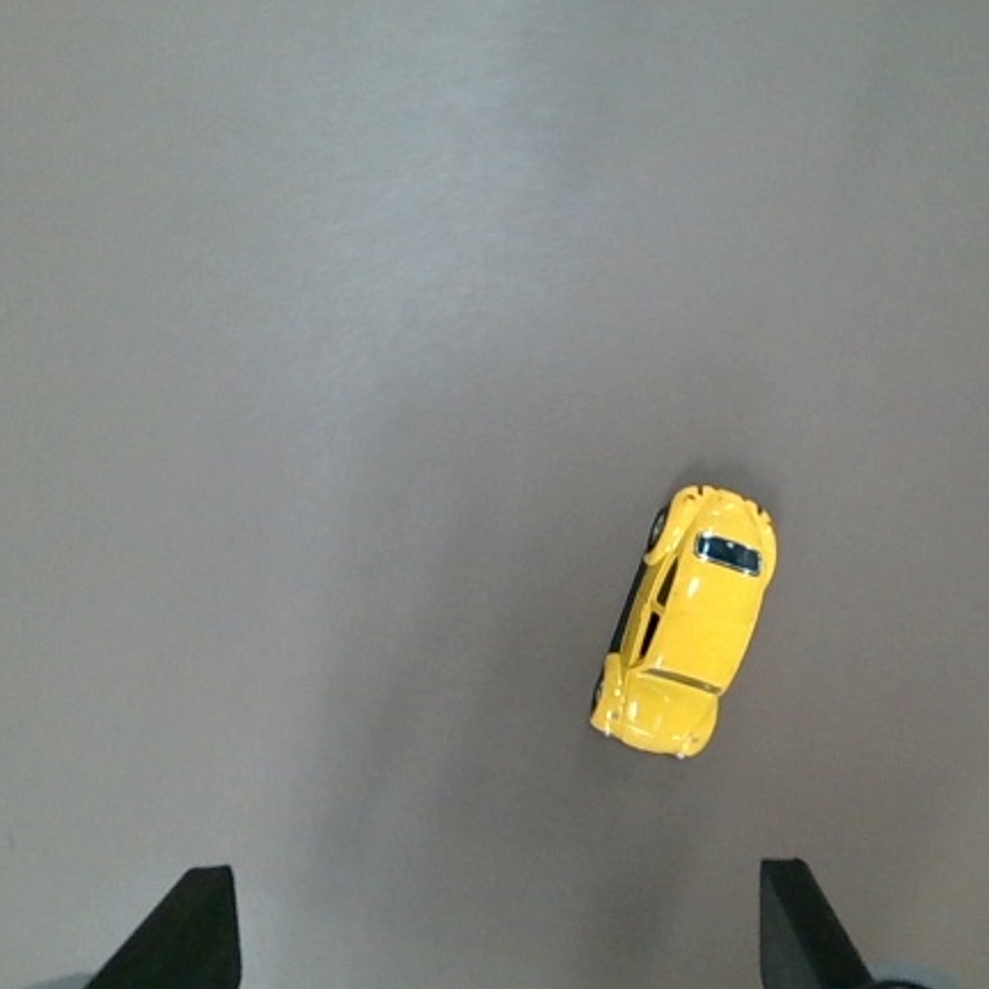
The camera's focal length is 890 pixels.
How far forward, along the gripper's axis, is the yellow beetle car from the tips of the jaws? roughly 0.163m
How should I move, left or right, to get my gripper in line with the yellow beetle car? right
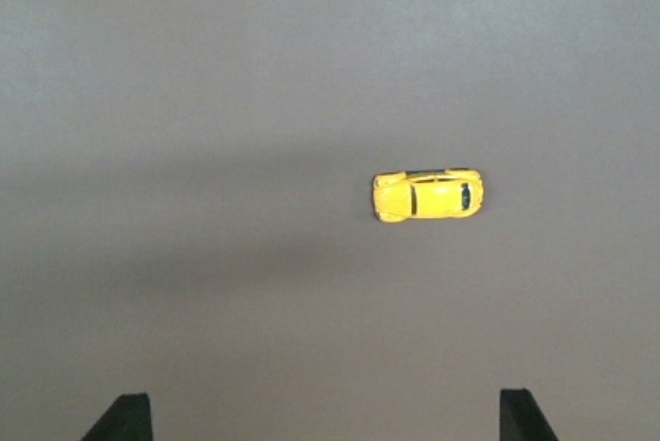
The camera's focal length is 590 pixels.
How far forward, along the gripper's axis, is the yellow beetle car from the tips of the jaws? roughly 0.399m
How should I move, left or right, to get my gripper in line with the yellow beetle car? right
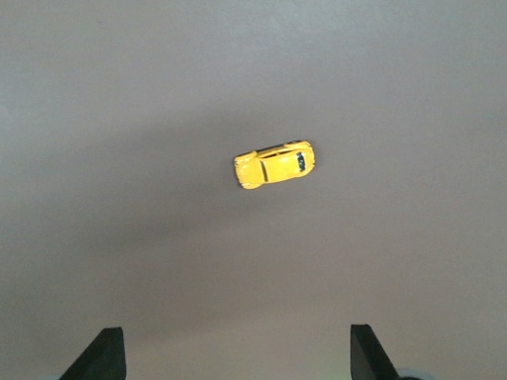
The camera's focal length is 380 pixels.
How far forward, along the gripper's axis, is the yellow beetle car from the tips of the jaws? roughly 0.341m
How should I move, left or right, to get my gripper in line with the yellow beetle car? right
